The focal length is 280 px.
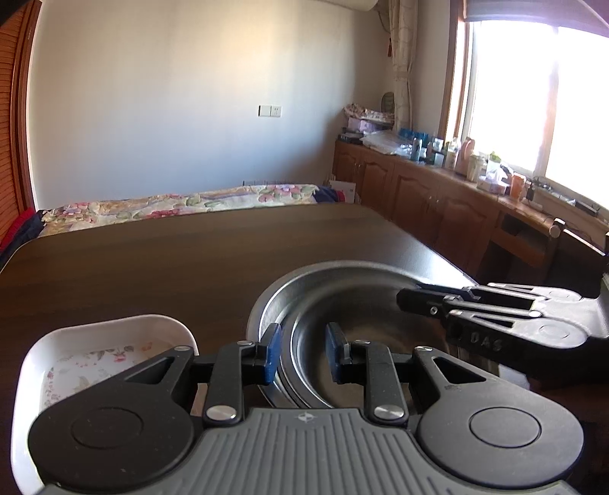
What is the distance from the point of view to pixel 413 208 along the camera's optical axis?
1535mm

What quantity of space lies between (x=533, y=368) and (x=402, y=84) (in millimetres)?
2197

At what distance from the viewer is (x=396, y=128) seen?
186.3cm

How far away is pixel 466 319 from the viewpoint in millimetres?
142

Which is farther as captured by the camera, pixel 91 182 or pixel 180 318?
pixel 91 182

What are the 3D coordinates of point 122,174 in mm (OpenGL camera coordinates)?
(-1331, 645, -1647)

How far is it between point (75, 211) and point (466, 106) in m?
2.365

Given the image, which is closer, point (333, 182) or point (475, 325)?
point (475, 325)

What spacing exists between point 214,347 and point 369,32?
2.591 m

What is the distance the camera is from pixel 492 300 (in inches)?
7.29

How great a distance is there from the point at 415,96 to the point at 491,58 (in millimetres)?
697

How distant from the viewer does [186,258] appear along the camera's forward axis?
1.066 feet

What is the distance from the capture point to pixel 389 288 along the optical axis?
0.690 feet

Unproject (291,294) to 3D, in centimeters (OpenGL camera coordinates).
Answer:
(-1.1, -2.0, -18.5)

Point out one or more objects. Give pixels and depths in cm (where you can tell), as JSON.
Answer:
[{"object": "inner steel plate", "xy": [365, 335]}, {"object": "dark table", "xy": [152, 267], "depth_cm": 29.9}, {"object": "white rectangular dish", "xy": [114, 328], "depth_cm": 17.5}, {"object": "outer steel plate", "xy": [324, 271], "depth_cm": 20.0}, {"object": "floral cover", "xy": [171, 202], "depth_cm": 118.1}]

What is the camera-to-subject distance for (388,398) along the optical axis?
66 mm

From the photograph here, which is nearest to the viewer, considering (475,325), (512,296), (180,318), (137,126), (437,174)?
(475,325)

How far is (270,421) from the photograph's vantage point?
0.189ft
